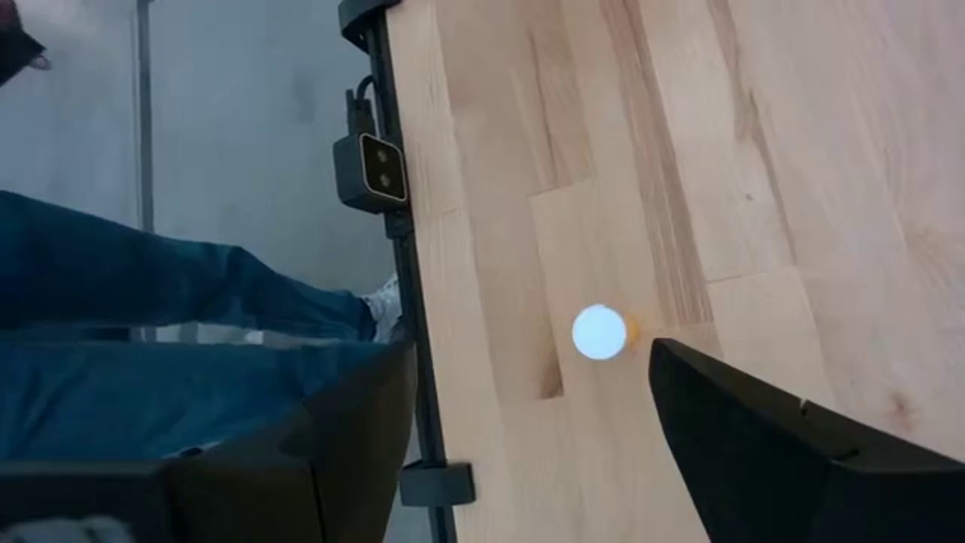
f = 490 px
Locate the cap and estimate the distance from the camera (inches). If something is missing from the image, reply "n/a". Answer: column 599, row 332, 9.4 in
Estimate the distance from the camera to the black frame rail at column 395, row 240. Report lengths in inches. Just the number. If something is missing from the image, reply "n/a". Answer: 14.6
